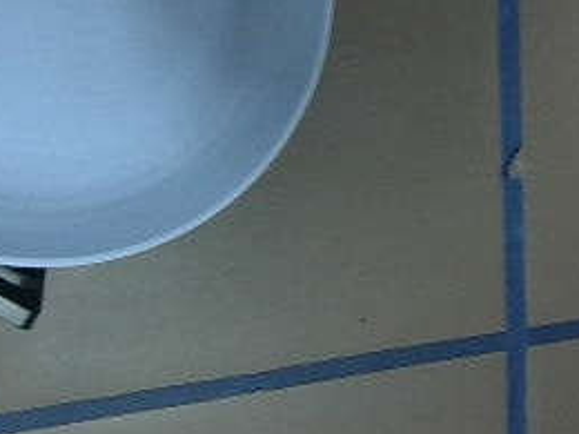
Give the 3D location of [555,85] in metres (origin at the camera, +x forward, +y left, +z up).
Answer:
(0.453, -0.117, 0.058)

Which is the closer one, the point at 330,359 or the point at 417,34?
the point at 417,34

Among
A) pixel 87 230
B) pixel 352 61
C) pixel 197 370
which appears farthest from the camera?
pixel 197 370

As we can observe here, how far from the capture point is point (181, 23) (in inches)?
14.92

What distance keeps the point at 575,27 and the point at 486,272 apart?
0.384 ft

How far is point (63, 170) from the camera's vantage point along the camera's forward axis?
1.210 feet

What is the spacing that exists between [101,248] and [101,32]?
0.08 meters

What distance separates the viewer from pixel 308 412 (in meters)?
0.48

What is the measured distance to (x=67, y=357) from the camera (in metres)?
0.44

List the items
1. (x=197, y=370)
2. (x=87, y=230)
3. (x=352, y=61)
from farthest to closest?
1. (x=197, y=370)
2. (x=352, y=61)
3. (x=87, y=230)

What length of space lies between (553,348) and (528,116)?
11.5 centimetres

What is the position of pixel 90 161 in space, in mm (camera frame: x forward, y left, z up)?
(371, 72, 20)

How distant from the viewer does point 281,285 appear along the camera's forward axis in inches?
17.92

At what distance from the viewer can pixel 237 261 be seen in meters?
0.45

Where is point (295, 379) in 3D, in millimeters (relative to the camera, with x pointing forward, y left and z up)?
(471, -2, -72)

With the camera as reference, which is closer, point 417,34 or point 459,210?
point 417,34

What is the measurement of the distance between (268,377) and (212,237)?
0.07m

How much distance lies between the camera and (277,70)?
1.223 ft

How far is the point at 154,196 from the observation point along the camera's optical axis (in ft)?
1.20

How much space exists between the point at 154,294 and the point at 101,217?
89 millimetres

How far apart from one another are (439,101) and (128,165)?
14.5 cm

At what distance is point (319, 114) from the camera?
0.43 metres

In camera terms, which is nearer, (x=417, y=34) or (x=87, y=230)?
(x=87, y=230)
